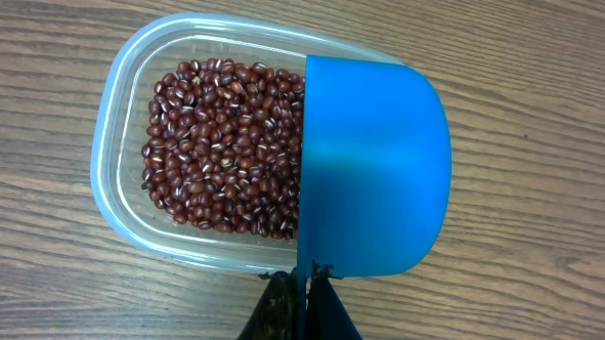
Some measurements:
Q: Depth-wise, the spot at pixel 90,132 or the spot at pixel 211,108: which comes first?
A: The nearer to the camera, of the spot at pixel 90,132 and the spot at pixel 211,108, is the spot at pixel 211,108.
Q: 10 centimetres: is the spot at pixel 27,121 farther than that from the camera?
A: Yes
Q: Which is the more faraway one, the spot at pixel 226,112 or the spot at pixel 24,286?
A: Of the spot at pixel 226,112 and the spot at pixel 24,286, the more remote from the camera is the spot at pixel 24,286.
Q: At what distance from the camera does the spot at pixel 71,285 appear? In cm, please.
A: The distance between the lens and the spot at pixel 71,285 is 20.8 centimetres.
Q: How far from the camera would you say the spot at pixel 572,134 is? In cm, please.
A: The photo places the spot at pixel 572,134 at a depth of 26.1 centimetres.
